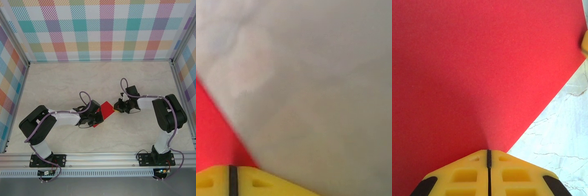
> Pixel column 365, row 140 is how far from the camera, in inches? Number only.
2.7
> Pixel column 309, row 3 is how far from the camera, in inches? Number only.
2.5
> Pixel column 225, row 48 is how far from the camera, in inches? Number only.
3.2
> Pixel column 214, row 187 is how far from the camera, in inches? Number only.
3.0
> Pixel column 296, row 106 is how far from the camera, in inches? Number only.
2.9
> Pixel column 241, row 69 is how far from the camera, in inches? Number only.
3.2
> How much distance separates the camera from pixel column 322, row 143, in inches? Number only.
2.9
